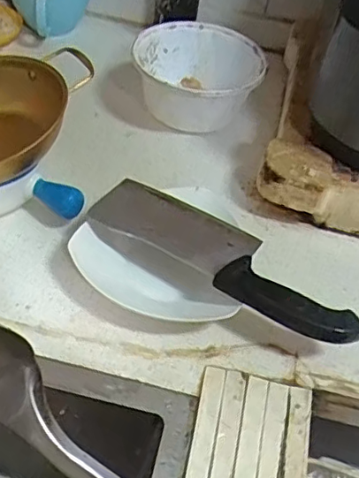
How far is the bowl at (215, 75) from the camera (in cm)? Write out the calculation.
Endpoints: (134, 63), (267, 63)
Real span ≈ 17.3 cm
Span in the image = 267 − 134 = 133 px
Focal length ≈ 570 px
Distance = focal length × real span ÷ span in the image = 570 × 17.3 ÷ 133 = 74.1 cm
